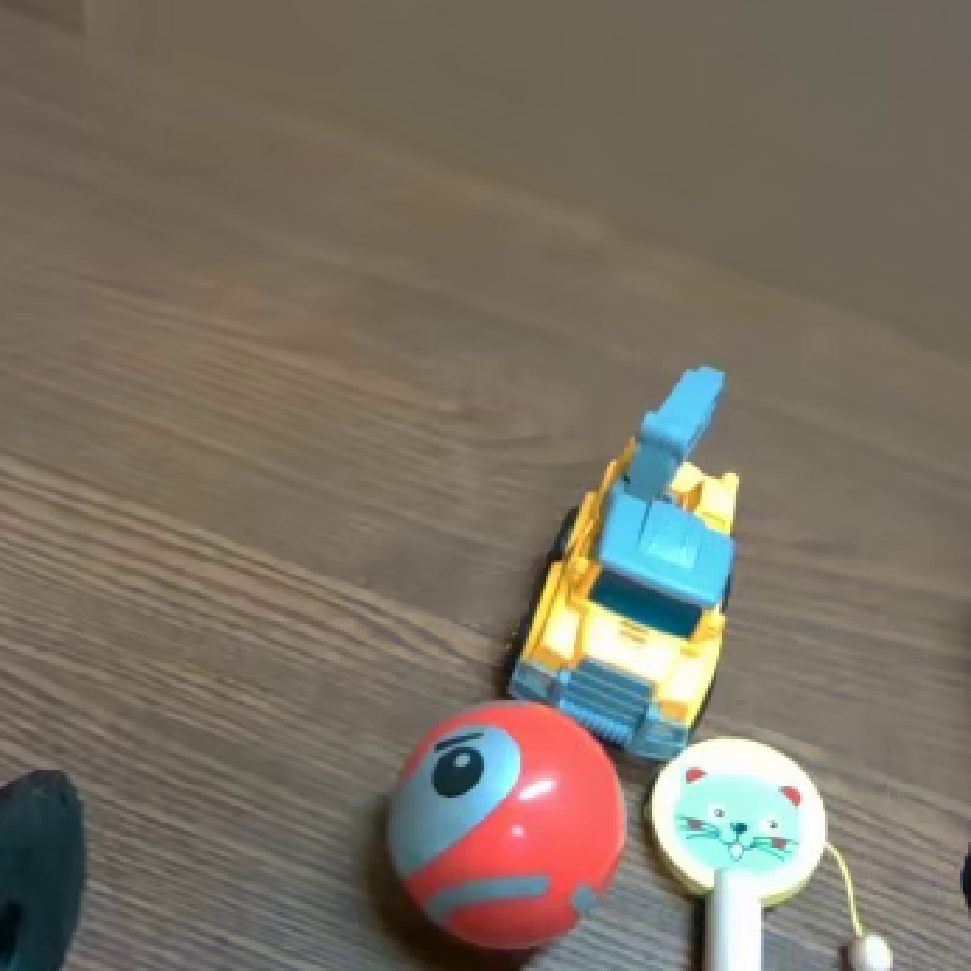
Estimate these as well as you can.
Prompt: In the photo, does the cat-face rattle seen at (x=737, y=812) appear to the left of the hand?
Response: No.

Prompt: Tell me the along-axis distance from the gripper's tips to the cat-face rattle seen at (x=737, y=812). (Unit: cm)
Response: About 12.7cm.

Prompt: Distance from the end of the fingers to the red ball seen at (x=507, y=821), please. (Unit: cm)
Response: I'd put it at 11.5cm.

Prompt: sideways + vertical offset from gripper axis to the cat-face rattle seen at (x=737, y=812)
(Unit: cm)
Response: It's 6.0cm to the right and 12.7cm down in the gripper's frame.

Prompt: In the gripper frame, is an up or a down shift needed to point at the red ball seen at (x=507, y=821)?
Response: In the gripper's frame, pointing straight at the red ball seen at (x=507, y=821) requires the gripper to move down.

